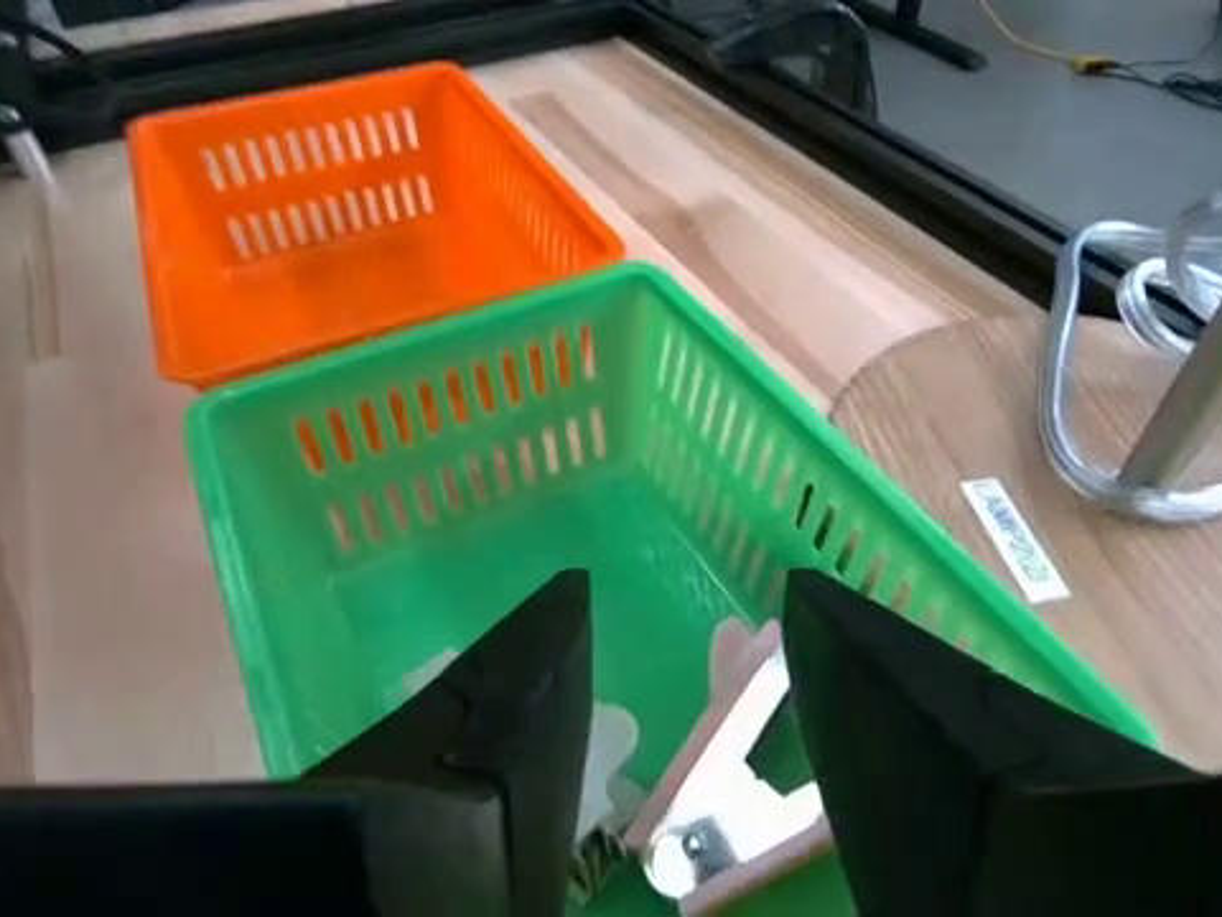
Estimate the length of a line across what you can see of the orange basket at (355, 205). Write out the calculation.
Actual span ≈ 11.3 cm
Opposite edges: (143, 261), (529, 145)
Apparent span = √((529 - 143)² + (261 - 145)²) = 403 px
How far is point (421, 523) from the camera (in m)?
0.211
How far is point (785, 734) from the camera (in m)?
0.169
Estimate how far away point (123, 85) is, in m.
0.398
